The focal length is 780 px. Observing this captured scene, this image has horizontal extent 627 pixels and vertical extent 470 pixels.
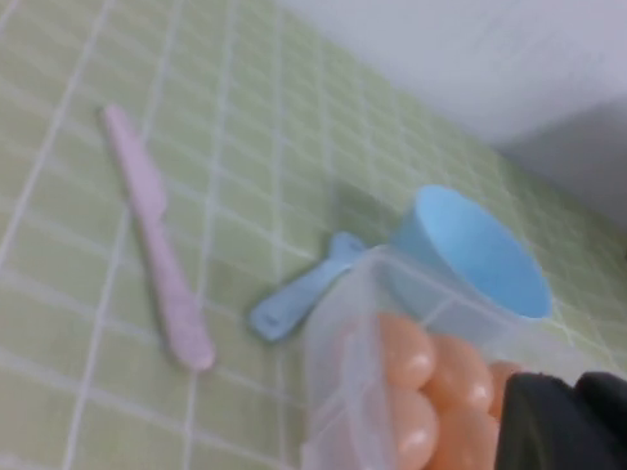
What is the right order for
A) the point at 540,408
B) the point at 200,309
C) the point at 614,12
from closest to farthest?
the point at 540,408 < the point at 200,309 < the point at 614,12

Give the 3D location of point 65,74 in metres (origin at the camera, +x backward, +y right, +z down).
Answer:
(-0.416, -0.132, -0.086)

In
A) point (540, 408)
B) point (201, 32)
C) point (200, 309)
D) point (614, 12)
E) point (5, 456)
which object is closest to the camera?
point (540, 408)

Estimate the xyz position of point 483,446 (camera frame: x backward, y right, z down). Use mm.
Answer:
(-328, 71, 88)

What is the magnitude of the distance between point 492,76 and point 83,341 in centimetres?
61.2

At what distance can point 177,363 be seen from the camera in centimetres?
32.2

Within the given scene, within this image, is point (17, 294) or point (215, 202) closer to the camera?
point (17, 294)

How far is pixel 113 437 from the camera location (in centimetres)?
28.0

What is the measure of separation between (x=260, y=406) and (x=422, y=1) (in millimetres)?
521

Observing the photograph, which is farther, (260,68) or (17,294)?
(260,68)

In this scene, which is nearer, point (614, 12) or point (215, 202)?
point (215, 202)

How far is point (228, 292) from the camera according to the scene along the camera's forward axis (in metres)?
0.38

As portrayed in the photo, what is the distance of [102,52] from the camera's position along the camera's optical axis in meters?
0.46

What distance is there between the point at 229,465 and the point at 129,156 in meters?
0.17

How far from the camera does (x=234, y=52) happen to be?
0.58m

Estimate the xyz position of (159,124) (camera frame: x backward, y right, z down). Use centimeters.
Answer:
(-44.1, -8.7, -6.2)

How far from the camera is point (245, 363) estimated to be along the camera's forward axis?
348mm

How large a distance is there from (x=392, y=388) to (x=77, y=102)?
21.7cm

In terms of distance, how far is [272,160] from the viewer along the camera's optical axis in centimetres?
49.6

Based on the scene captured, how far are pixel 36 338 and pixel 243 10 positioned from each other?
0.43 meters

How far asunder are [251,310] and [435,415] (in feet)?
0.33

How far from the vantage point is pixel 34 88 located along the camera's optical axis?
0.39 metres

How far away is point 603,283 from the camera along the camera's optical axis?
0.80 metres
